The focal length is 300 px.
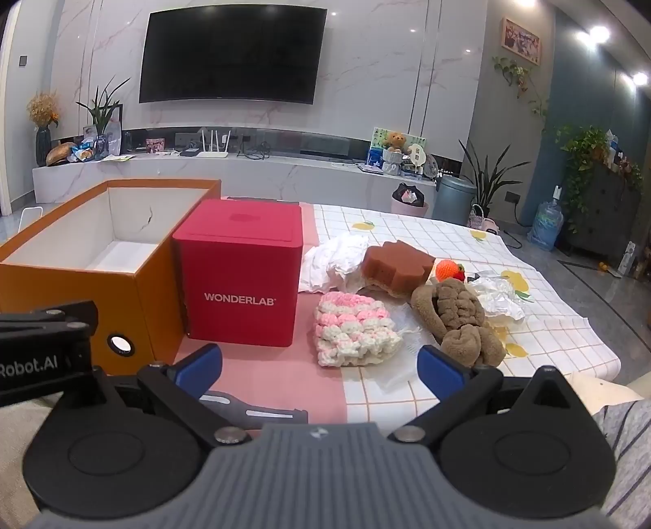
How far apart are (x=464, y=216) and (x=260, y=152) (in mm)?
1377

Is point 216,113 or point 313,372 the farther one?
point 216,113

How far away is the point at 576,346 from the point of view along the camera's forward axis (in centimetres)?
35.8

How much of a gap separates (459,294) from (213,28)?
2041mm

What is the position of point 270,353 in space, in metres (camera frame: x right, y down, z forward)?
(-0.052, 0.078, 0.298)

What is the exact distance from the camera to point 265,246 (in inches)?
9.75

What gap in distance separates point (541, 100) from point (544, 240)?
48.97 inches

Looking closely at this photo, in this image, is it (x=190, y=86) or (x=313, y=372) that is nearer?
(x=313, y=372)

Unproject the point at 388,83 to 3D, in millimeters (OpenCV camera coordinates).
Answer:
(447, -1287, 1716)

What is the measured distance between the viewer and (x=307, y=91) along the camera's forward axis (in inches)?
64.59

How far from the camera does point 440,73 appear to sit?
167.4 centimetres

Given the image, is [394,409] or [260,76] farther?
[260,76]

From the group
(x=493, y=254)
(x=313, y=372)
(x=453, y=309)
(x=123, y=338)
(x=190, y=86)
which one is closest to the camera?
(x=123, y=338)

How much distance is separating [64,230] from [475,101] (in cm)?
243.0

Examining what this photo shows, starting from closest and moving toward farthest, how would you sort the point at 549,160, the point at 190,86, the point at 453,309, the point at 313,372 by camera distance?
1. the point at 313,372
2. the point at 453,309
3. the point at 190,86
4. the point at 549,160

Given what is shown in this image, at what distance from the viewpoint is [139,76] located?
1.502 m

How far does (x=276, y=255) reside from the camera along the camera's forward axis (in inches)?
9.95

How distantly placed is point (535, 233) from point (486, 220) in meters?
1.089

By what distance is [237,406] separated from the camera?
9.40 inches

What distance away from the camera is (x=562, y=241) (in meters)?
2.229

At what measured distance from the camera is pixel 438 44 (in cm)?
155.8

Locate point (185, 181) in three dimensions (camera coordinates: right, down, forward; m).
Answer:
(-0.208, -0.144, 0.419)

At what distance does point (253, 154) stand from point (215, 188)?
1.595 metres
